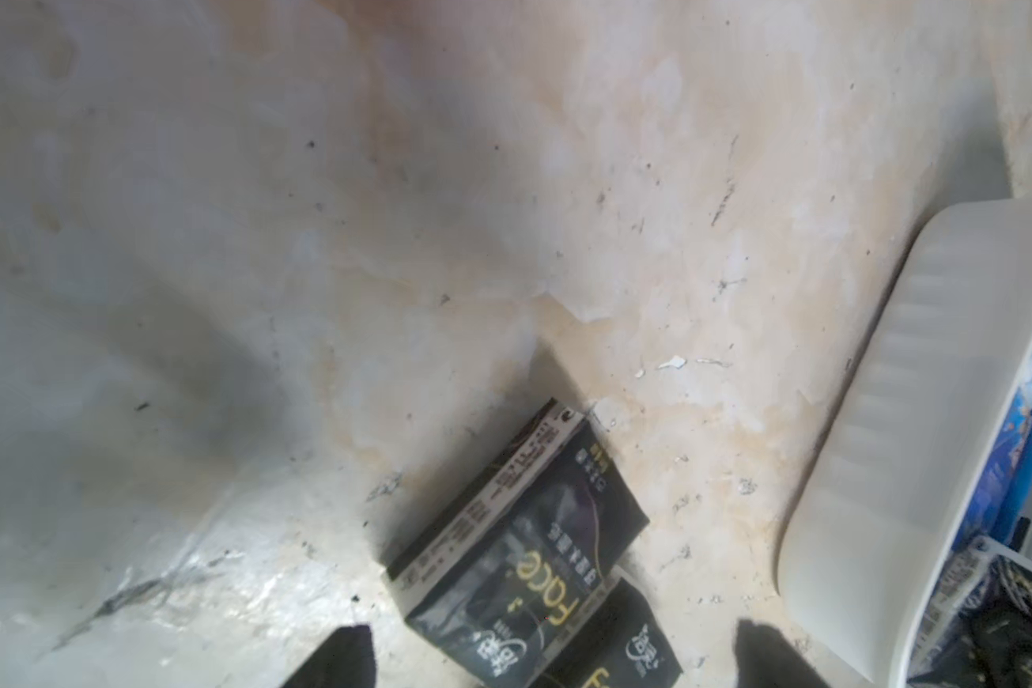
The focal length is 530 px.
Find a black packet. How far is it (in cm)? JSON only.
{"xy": [496, 577], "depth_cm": 12.8}
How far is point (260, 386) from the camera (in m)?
0.11
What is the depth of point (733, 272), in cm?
19.5
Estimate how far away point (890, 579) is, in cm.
21.0
